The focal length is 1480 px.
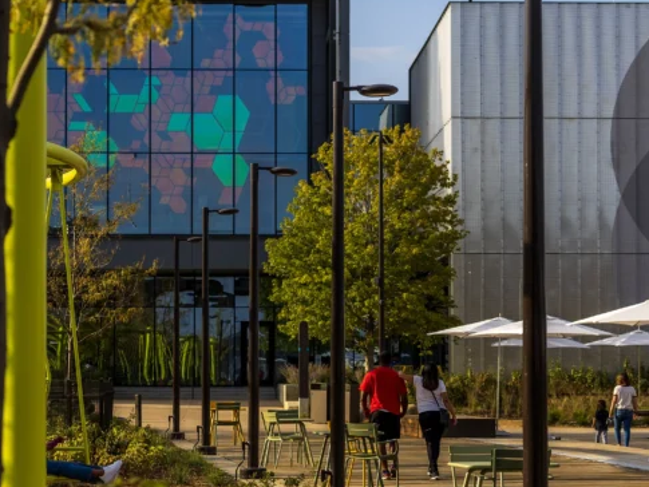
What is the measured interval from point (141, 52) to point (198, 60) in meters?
46.6

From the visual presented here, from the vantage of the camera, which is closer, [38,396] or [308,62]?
[38,396]

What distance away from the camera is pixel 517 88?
45.4 meters

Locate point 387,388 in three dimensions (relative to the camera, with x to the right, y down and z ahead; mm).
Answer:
(770, 1778, 18135)

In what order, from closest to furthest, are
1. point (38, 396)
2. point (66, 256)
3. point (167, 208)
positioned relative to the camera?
point (38, 396) < point (66, 256) < point (167, 208)

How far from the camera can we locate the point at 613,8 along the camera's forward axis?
150 feet

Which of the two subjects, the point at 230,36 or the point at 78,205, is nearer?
the point at 78,205

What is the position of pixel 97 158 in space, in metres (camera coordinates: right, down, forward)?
(-7.80, -2.91, 50.88)

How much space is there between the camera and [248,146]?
5154cm

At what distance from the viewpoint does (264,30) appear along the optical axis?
169ft

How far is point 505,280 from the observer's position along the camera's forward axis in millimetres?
45609

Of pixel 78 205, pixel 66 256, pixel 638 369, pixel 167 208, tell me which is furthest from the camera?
pixel 167 208

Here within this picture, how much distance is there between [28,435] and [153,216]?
4558 cm

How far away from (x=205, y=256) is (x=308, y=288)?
45.2 ft

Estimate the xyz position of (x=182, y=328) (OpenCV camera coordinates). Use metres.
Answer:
(-5.22, 3.13, 54.50)

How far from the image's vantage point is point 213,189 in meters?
51.7

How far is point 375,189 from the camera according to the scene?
4136 centimetres

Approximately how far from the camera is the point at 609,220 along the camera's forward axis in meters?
45.4

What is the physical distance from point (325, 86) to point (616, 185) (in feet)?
36.2

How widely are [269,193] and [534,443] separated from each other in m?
42.6

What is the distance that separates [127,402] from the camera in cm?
4671

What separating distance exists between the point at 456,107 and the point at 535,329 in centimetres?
3744

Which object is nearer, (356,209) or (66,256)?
(66,256)
